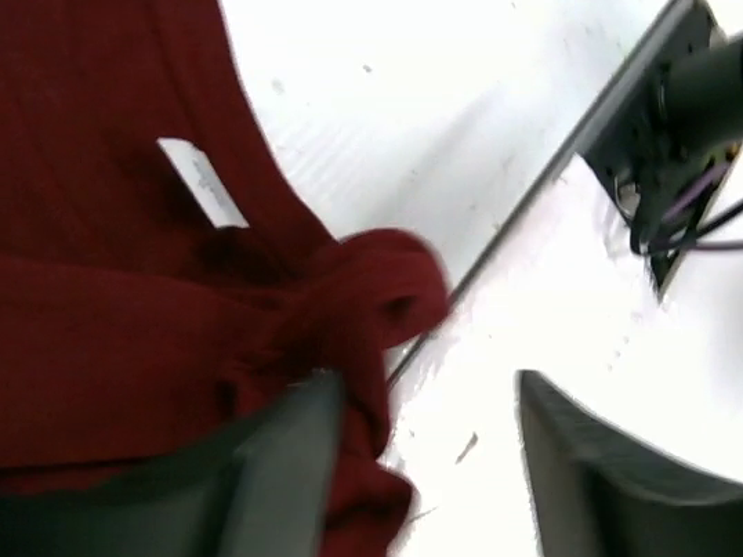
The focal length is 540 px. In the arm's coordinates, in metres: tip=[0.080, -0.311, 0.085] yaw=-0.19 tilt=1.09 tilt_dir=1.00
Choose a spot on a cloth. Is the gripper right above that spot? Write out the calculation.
Cloth: pixel (155, 325)
Where the gripper would land: (347, 375)
Gap right in the image ~ -0.058 m
Gap up in the image ~ 0.017 m
Image right, in the arm's axes = (cos(yaw), sin(yaw)) = (cos(-0.19), sin(-0.19)) = (0.982, -0.189)
Image up, in the arm's axes = (-sin(yaw), cos(yaw)) = (0.189, 0.982)
Move = gap right * image right + gap up * image up = -0.058 * (0.982, -0.189) + 0.017 * (0.189, 0.982) = (-0.054, 0.028) m
New position = tip + move = (0.080, -0.311) + (-0.054, 0.028) = (0.026, -0.283) m
Length of the move = sqrt((-0.054)**2 + 0.028**2) = 0.061 m
Lined up (within 0.02 m)? 0.061 >= 0.02, so no
